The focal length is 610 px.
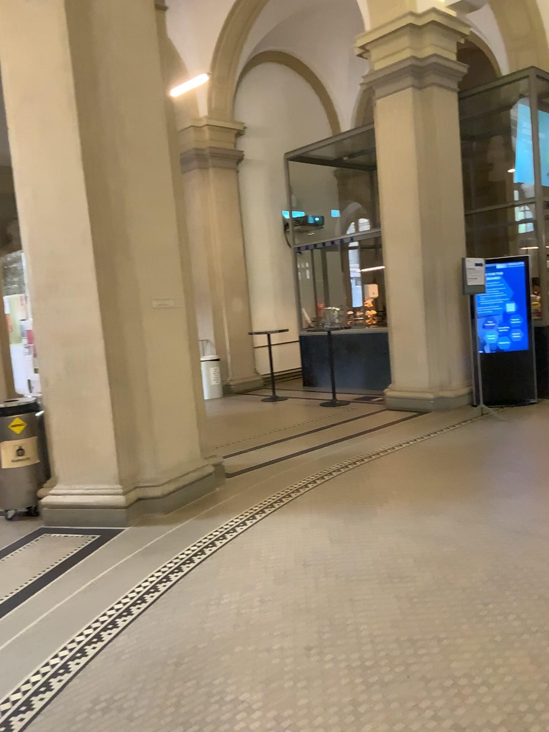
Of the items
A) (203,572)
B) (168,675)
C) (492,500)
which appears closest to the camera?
(168,675)

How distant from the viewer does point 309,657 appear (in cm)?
254

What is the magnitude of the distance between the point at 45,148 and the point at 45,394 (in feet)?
5.78

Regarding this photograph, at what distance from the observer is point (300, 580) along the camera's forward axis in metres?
3.24

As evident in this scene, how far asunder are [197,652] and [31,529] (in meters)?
2.25

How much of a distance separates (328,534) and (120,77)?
355 centimetres

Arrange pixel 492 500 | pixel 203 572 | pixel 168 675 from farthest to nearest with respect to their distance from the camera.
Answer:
pixel 492 500 > pixel 203 572 > pixel 168 675

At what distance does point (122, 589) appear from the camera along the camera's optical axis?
10.9 feet

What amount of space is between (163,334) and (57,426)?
3.40 ft

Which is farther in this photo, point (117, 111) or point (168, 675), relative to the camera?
point (117, 111)

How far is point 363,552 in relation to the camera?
11.6 ft

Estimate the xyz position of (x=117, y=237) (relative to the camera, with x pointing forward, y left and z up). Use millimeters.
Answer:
(4480, 1162, 928)

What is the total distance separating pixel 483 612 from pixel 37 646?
2.05m

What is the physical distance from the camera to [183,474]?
16.2 ft

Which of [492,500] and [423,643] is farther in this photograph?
[492,500]

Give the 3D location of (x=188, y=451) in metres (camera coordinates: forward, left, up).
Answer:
(4.98, 0.71, -0.72)

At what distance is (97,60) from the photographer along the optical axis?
4.35 m

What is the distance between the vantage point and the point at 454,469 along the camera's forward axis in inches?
195

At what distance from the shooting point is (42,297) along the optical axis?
4414mm

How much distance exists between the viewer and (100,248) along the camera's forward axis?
4387mm

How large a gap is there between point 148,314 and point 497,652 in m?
3.21

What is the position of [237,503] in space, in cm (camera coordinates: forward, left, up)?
(458, 29, -105)

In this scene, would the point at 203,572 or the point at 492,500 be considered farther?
the point at 492,500
